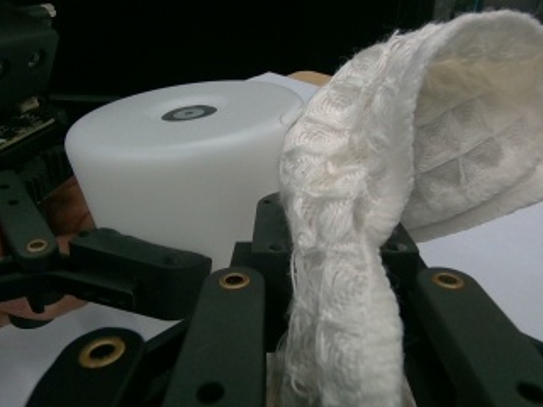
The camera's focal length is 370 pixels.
the point at (397, 150) / the cloth seen at (440, 128) distance:
4.0 centimetres
the point at (489, 33) / the cup seen at (177, 170) distance:
8.9 centimetres
the point at (526, 31) / the point at (221, 160) distance:
8.5 centimetres
the point at (503, 55) / the point at (202, 187) distance:
8.9 centimetres
the cloth seen at (440, 128) distance from lens:
10.4 centimetres
